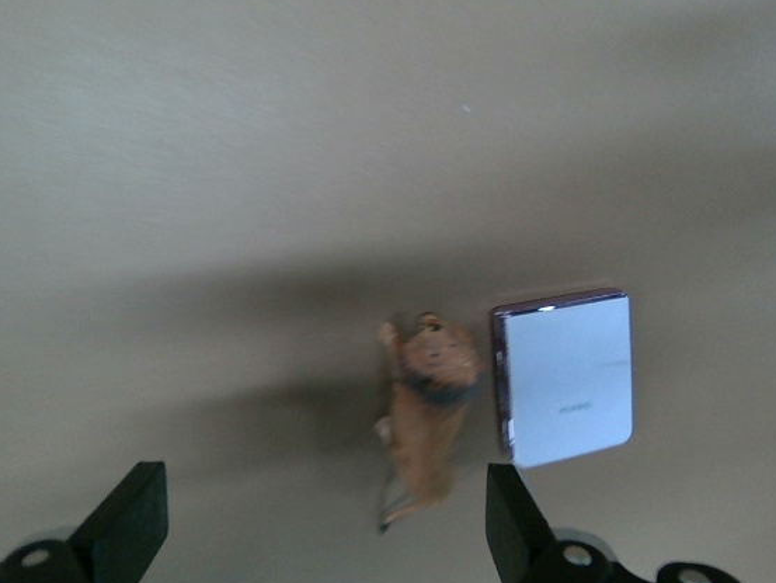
Seen from the camera, to align the gripper with the phone located at (564, 377), should I move the phone located at (564, 377) left or right? Answer: left
If you average the pixel positions of the phone located at (564, 377) and the lion located at (427, 413), is the result to the right or left of the lion located at (427, 413)? Answer: right
